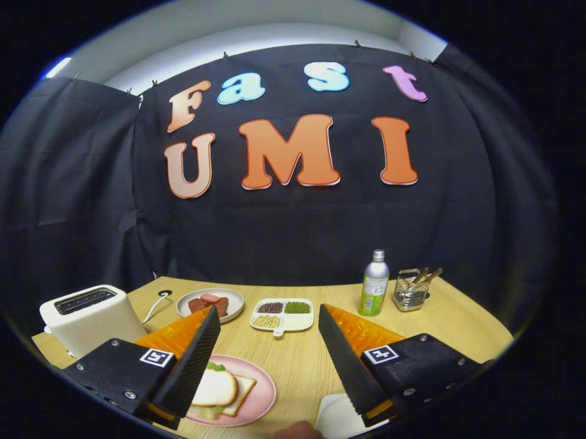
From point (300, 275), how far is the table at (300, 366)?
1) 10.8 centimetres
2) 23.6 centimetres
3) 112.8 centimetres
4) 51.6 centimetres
4)
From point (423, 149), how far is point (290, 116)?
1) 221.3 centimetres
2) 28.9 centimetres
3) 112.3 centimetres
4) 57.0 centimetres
4)
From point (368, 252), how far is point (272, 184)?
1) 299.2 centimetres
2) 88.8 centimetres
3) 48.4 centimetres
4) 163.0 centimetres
3)
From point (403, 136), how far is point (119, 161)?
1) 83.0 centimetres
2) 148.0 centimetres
2)
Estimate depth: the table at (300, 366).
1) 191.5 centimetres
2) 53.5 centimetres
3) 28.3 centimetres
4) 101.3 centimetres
3)
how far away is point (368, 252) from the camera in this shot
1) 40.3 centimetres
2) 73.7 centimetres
2)
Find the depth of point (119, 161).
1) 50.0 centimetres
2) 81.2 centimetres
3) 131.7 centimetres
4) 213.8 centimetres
2)
